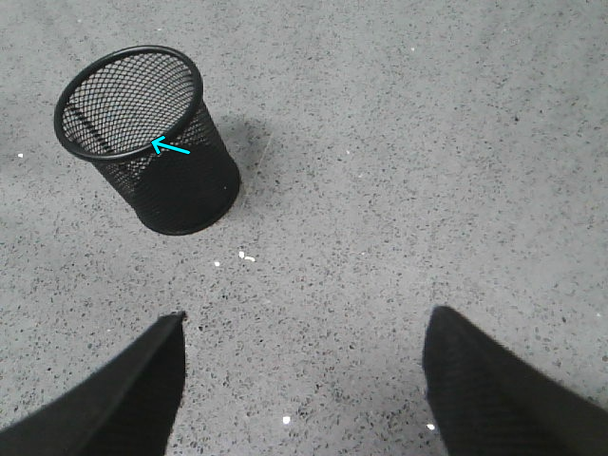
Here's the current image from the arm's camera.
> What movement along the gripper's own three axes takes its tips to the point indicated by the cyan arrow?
Left: 0.082 m, up: 0.020 m, forward: 0.154 m
